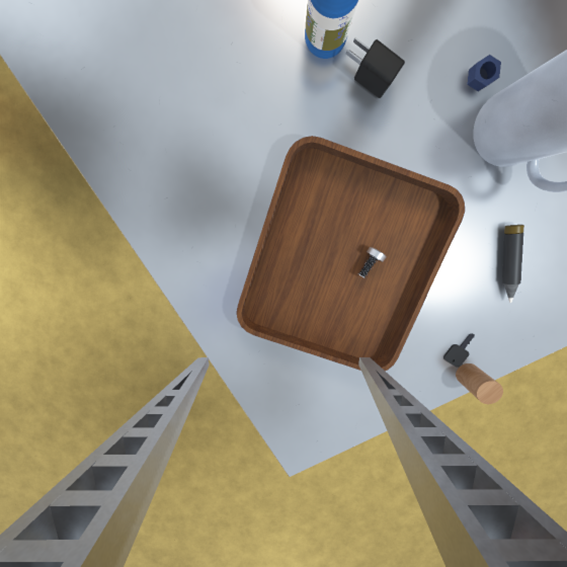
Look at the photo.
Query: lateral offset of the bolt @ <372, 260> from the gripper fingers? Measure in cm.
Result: 10.5 cm to the right
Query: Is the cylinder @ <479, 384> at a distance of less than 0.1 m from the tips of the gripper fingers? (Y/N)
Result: N
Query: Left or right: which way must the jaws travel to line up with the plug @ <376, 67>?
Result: right
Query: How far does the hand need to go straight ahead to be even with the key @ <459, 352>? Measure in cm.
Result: 22.5 cm
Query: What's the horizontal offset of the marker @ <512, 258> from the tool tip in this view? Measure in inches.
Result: 10.7 in to the right
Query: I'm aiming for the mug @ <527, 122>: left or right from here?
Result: right
